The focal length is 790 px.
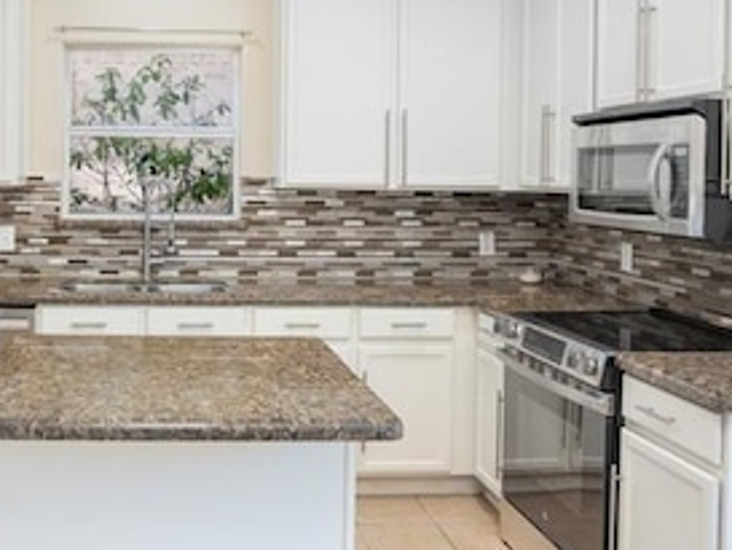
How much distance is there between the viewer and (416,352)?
3683mm

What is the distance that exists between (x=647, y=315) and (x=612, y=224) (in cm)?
52

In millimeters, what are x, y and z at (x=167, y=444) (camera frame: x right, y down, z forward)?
(-481, 401, 1889)

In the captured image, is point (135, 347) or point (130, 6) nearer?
point (135, 347)

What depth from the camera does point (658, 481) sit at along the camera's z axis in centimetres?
250

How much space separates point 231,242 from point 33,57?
4.51ft

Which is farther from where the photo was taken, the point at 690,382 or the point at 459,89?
the point at 459,89

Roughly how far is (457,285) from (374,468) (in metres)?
0.98

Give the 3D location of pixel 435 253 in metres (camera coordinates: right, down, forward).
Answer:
(0.32, -0.12, 4.19)

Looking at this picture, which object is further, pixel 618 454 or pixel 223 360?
pixel 618 454

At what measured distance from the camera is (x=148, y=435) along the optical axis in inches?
63.8

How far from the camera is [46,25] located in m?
3.62

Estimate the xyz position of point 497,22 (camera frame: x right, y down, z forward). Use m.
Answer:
(0.59, -1.20, 3.84)

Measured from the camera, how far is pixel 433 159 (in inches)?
152

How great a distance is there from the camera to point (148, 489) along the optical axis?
6.18ft

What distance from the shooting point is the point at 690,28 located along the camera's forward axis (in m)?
2.69

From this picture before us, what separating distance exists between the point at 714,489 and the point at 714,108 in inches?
42.3

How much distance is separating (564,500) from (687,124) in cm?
129

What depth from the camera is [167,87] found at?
3862mm

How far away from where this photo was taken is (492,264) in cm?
427

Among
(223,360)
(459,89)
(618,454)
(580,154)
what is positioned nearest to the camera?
(223,360)

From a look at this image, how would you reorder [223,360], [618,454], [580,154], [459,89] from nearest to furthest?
[223,360] < [618,454] < [580,154] < [459,89]

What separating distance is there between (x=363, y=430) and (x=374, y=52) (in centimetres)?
239
